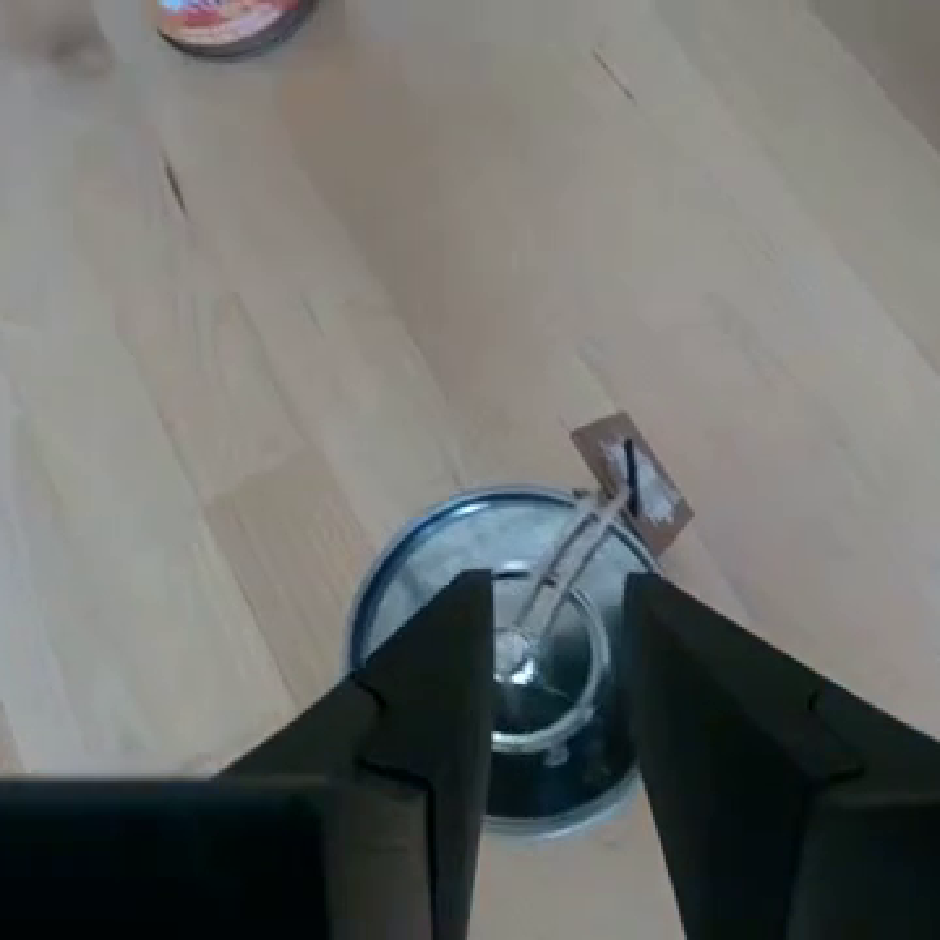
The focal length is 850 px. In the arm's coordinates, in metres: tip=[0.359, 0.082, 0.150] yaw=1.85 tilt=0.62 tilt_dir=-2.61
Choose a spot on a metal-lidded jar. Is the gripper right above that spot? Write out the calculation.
Metal-lidded jar: pixel (562, 755)
Where the gripper would land: (599, 636)
Offset right in the picture ≈ -0.008 m
Offset up in the picture ≈ -0.025 m
Picture right, in the arm's axes = (cos(yaw), sin(yaw)) = (cos(1.85), sin(1.85)) = (-0.276, 0.961)
Picture up, in the arm's axes = (-sin(yaw), cos(yaw)) = (-0.961, -0.276)
Move = offset right × picture right + offset up × picture up = -0.008 × (-0.276, 0.961) + (-0.025) × (-0.961, -0.276) = (0.026, -0.001) m
Goal = tip + move = (0.359, 0.082) + (0.026, -0.001) = (0.385, 0.081) m
Length of the move = √(0.026² + (-0.001)²) = 0.026 m
Lined up (within 0.02 m)? 0.026 ≥ 0.02, so no
